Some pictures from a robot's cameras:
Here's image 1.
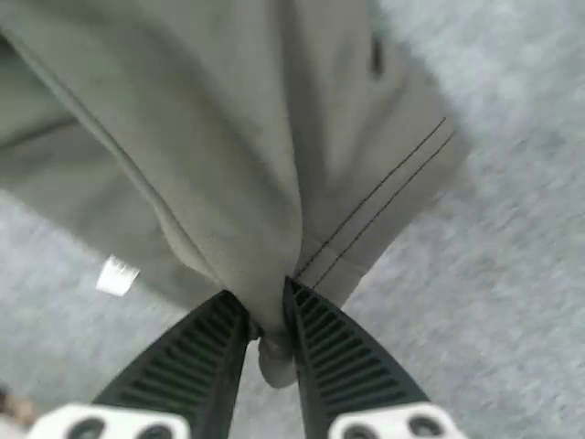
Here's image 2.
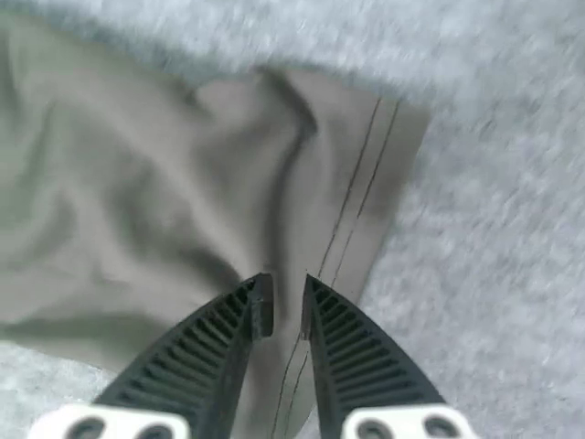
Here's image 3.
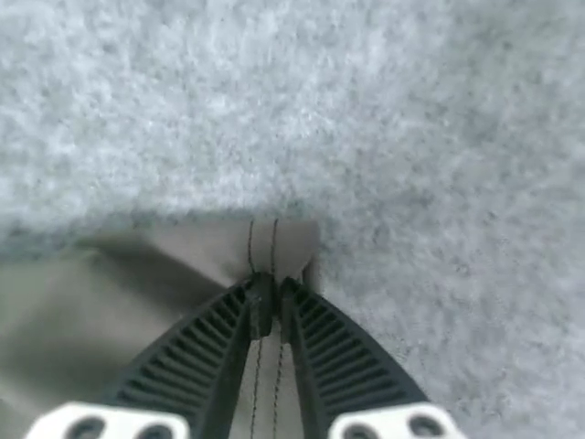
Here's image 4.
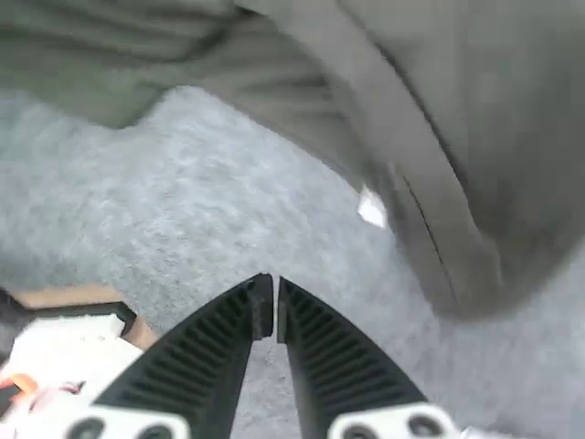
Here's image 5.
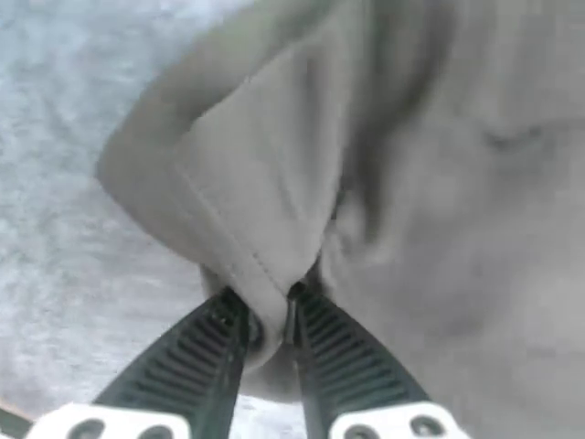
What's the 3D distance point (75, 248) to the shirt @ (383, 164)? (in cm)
10.8 cm.
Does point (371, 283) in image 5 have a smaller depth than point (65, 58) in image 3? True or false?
False.
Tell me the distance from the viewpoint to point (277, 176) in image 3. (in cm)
12.0 cm.
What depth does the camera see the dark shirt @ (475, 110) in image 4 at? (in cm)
20.3 cm.
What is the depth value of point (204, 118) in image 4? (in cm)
20.3 cm.
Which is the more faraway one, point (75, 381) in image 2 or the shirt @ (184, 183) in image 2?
Point (75, 381) in image 2.
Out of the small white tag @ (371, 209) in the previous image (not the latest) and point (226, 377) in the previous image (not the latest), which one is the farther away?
The small white tag @ (371, 209) in the previous image (not the latest).
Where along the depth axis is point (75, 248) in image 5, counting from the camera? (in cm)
14.3 cm.
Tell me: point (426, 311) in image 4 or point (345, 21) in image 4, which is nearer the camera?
Point (345, 21) in image 4.
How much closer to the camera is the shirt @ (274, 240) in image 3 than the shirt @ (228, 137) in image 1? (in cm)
3.1 cm.
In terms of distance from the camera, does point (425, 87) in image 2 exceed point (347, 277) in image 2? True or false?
False.
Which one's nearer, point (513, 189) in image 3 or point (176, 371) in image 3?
Point (176, 371) in image 3.
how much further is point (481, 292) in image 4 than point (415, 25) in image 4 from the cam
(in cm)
5.8 cm.
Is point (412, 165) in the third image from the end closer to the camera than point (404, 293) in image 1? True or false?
True.
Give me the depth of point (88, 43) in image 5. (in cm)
11.0 cm.
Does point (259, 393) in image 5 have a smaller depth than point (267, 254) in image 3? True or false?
False.
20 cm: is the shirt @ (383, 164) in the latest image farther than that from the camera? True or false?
False.
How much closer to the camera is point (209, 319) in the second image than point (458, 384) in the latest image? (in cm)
5.5 cm.
